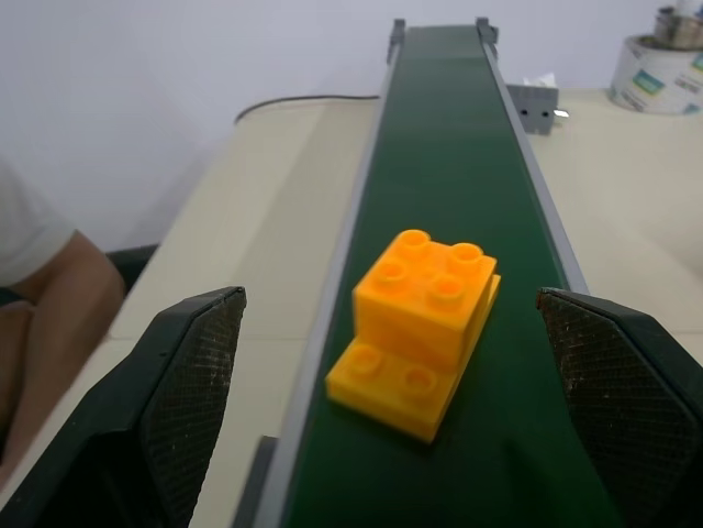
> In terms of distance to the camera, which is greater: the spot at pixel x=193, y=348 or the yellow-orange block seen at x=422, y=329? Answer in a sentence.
Between the spot at pixel x=193, y=348 and the yellow-orange block seen at x=422, y=329, the greater distance from the camera belongs to the yellow-orange block seen at x=422, y=329.
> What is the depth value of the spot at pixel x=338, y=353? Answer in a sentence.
In this image, the depth of the spot at pixel x=338, y=353 is roughly 13.1 cm.
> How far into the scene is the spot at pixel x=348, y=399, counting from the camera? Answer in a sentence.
The spot at pixel x=348, y=399 appears at a camera distance of 11.7 cm.
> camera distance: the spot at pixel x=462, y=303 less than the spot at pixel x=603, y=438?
no
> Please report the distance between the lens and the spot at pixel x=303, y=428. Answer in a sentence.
The estimated depth of the spot at pixel x=303, y=428 from the camera is 11.4 cm.
